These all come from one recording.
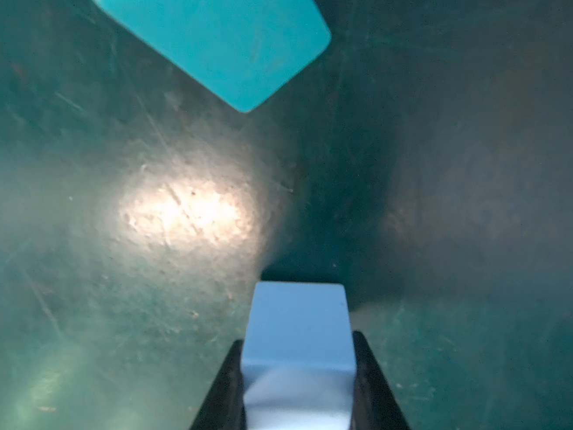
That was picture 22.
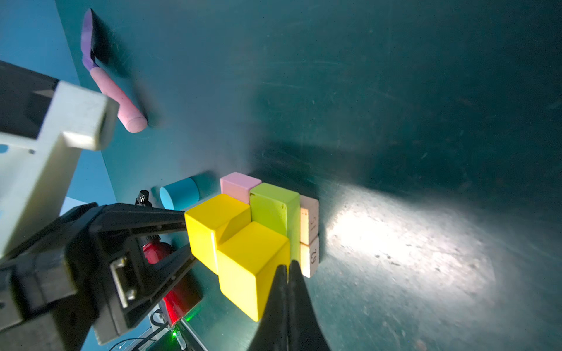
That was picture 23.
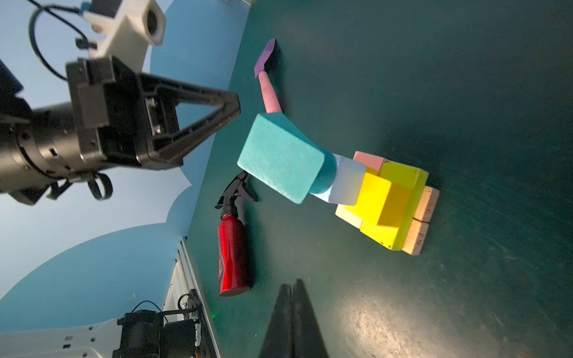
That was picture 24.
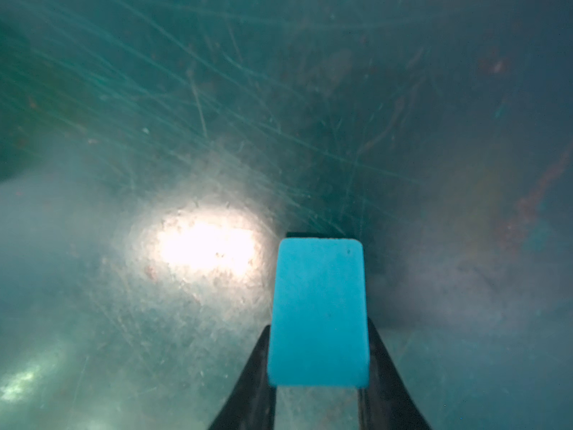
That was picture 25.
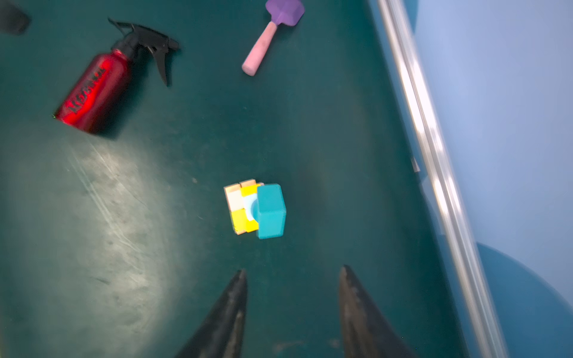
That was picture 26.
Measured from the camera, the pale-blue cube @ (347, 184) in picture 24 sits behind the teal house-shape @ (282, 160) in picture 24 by 3.5 cm.
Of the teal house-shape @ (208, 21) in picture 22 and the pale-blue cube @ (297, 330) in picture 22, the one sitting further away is the pale-blue cube.
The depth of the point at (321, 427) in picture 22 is 8.1 cm.
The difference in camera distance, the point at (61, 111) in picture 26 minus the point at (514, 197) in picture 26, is -8.6 cm.
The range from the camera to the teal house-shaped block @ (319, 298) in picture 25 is 7.4 cm.
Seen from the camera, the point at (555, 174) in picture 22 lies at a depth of 8.0 cm.
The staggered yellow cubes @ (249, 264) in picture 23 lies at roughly 9.7 cm from the camera.
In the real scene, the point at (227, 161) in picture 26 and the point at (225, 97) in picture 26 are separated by 11.2 cm, point to point.
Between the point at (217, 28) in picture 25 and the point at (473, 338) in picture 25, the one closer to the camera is the point at (217, 28) in picture 25.
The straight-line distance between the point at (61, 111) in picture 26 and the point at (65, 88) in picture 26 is 7.2 cm.
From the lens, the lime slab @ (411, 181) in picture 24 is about 16.2 cm away.
